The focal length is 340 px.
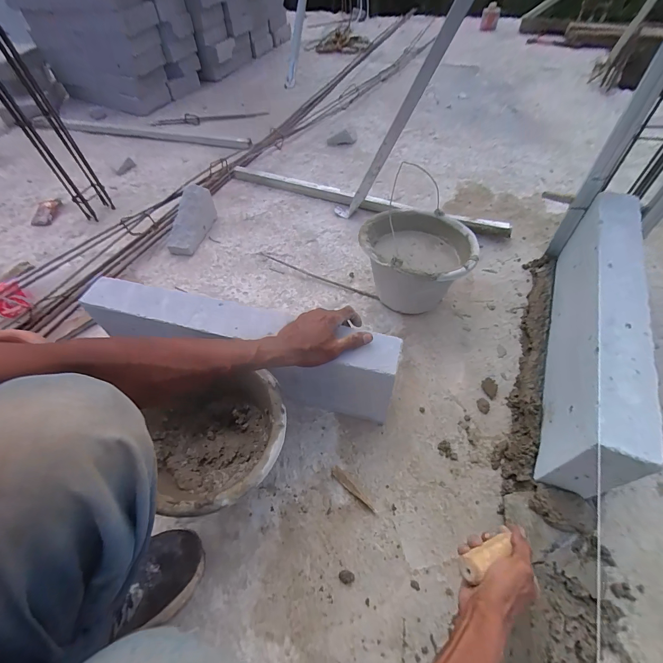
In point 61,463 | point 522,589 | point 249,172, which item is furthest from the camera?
point 249,172

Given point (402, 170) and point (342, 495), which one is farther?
point (402, 170)

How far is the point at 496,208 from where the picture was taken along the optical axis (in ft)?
3.394

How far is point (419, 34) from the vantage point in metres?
1.745

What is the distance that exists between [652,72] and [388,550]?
894 millimetres

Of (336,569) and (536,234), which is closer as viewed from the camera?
(336,569)

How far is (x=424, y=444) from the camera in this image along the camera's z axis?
0.642 meters

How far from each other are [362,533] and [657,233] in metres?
1.101

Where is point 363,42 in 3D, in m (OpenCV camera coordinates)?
(0.169, -1.551, 1.817)

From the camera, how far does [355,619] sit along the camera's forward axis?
0.503 m

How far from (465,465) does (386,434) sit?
15.0cm

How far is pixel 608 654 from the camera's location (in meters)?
0.467

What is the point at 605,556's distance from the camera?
53.0 cm

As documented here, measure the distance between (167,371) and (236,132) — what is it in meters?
1.528

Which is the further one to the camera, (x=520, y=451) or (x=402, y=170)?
(x=402, y=170)

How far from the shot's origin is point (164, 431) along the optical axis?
58.1cm

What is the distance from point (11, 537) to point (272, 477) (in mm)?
441

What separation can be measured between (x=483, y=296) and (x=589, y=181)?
0.309 m

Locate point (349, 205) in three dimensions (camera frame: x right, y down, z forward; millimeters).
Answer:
(57, -404, 1085)

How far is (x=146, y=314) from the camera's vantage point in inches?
23.62

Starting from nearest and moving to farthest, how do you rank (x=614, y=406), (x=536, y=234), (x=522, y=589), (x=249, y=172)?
1. (x=522, y=589)
2. (x=614, y=406)
3. (x=536, y=234)
4. (x=249, y=172)

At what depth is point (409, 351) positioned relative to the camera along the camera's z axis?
29.79 inches

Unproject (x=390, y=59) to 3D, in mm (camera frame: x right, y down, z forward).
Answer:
(304, -1417, 1763)
